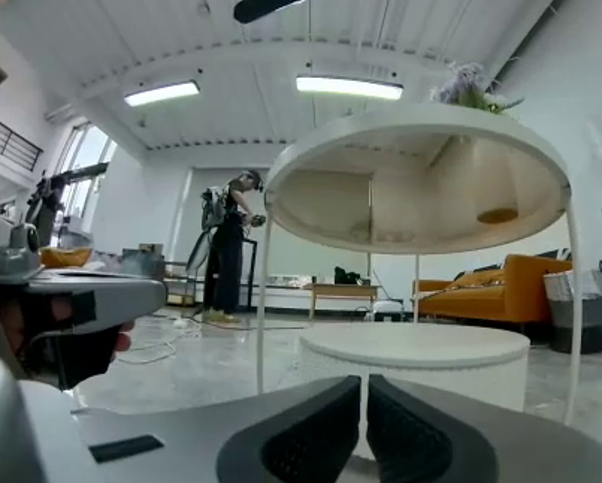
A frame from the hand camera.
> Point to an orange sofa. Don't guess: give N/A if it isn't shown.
(519, 284)
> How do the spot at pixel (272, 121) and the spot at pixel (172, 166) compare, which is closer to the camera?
The spot at pixel (272, 121)
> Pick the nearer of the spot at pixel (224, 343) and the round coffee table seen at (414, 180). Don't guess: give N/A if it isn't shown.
The round coffee table seen at (414, 180)
